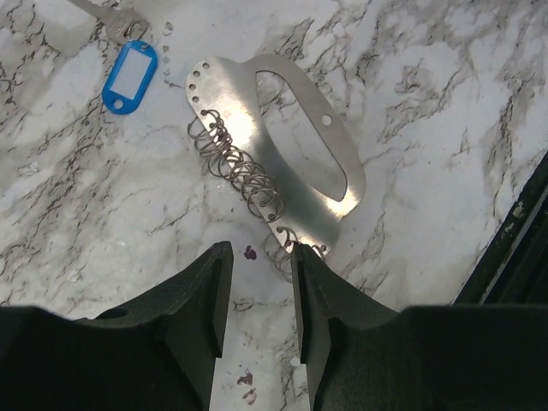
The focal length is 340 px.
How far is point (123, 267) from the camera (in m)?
0.203
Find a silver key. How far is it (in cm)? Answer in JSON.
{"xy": [126, 25], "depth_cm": 21.3}
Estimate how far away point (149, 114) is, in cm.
21.2
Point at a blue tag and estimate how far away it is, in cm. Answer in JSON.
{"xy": [135, 64], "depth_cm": 21.0}
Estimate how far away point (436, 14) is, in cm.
25.8
